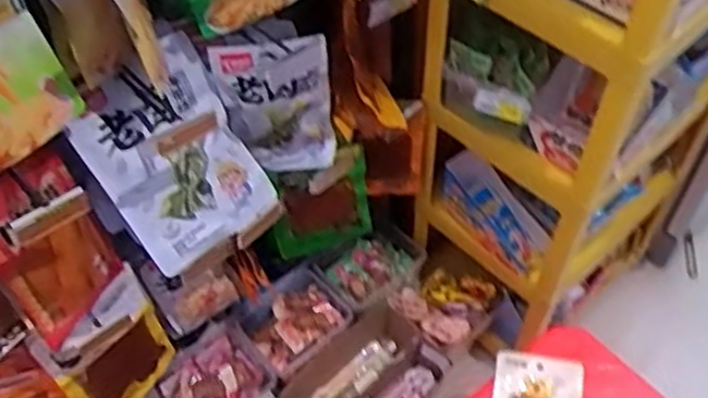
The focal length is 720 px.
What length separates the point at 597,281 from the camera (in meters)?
1.649

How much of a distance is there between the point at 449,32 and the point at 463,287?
607 millimetres

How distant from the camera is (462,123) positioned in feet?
4.078

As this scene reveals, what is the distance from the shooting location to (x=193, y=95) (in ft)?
3.361

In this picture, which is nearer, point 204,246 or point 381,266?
point 204,246

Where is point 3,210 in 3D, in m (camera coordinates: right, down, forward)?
(-0.427, 0.014, 0.879)

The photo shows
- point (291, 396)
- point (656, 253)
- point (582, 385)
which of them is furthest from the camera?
point (656, 253)

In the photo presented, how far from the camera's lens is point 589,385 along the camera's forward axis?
108.5cm

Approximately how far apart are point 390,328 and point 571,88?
62.4 centimetres

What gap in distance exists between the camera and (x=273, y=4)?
977 mm

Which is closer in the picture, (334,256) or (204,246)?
(204,246)

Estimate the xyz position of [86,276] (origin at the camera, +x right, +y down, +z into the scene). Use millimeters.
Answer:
(-373, 109, 1007)

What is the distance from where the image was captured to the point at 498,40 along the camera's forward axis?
1125 millimetres

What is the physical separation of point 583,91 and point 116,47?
28.38 inches

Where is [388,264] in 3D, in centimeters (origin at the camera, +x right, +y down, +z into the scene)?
(7.3, 14.1, 154.0)

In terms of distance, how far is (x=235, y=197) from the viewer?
1.057m

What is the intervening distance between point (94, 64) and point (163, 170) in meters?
0.180

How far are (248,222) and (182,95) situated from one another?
208 mm

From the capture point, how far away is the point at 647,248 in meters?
1.737

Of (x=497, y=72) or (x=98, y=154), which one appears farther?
(x=497, y=72)

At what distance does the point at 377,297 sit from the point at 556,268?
36.2 centimetres

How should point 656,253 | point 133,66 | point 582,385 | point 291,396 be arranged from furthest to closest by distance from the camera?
point 656,253, point 291,396, point 582,385, point 133,66

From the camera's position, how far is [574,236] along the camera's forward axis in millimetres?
1205
